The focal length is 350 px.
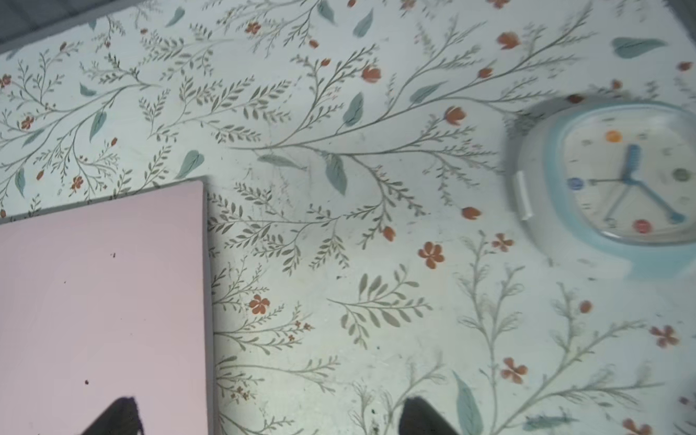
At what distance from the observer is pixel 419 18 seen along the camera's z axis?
32.5cm

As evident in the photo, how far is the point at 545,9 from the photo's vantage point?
32.1 centimetres

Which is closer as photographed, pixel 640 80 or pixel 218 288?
pixel 218 288

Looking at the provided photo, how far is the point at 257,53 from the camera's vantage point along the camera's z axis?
32.3cm

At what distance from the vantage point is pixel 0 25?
1.168 feet

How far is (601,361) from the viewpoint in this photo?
24.6 cm

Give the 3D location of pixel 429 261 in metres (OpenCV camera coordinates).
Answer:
(0.052, 0.029, 0.264)

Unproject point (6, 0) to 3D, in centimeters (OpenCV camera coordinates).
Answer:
(-40.0, -24.1, 33.5)

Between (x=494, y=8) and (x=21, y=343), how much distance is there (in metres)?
0.467

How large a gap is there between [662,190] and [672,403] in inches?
4.36

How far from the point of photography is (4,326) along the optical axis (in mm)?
239

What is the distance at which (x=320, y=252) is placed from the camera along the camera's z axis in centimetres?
26.6

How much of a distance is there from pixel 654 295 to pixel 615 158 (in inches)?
3.13

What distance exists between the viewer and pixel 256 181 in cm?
28.5

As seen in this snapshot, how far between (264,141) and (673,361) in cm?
29.1

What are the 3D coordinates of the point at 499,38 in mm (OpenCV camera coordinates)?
(115, -134, 315)

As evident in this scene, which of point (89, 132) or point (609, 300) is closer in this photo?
point (609, 300)

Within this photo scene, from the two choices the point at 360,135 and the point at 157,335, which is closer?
the point at 157,335

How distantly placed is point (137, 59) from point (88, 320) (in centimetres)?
24.8

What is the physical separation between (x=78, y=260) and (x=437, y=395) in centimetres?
28.8

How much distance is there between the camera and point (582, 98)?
29.7 centimetres
